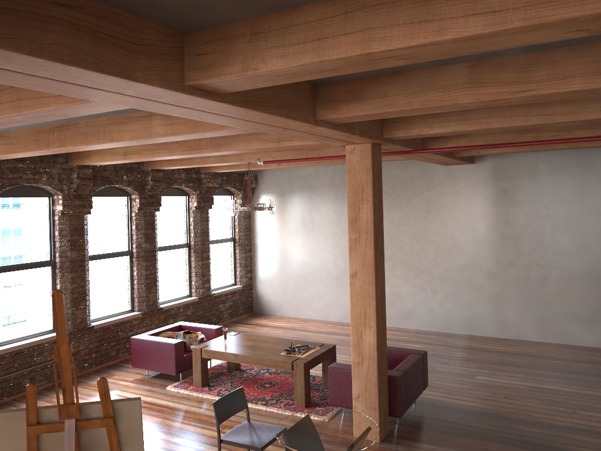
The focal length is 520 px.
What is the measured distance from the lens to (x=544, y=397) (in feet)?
21.1

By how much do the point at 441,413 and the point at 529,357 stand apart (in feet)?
8.97

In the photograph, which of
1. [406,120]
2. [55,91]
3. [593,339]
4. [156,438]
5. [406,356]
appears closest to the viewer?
[55,91]

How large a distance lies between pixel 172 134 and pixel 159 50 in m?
2.20

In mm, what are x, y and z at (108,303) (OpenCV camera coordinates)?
(-3125, 1660, 8479)

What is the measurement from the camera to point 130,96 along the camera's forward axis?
2.73 metres

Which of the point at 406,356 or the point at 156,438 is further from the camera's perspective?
the point at 406,356

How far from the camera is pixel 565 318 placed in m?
8.65

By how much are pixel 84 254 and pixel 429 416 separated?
17.7ft

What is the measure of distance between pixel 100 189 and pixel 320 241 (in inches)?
179

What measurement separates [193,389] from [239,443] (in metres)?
3.35

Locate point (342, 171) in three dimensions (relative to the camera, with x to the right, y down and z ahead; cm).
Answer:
(86, -61, 1061)

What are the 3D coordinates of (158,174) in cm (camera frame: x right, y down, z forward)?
(-246, -47, 897)

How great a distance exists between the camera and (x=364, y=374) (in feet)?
17.7

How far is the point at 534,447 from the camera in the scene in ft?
16.9

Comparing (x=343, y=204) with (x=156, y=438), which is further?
(x=343, y=204)

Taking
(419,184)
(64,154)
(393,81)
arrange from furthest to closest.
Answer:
(419,184), (64,154), (393,81)

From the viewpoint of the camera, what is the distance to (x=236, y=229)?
11.5 meters

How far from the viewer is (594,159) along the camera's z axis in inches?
331

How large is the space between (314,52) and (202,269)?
8.43 m

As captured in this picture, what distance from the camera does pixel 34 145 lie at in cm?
568

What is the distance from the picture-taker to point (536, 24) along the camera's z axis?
1895 millimetres
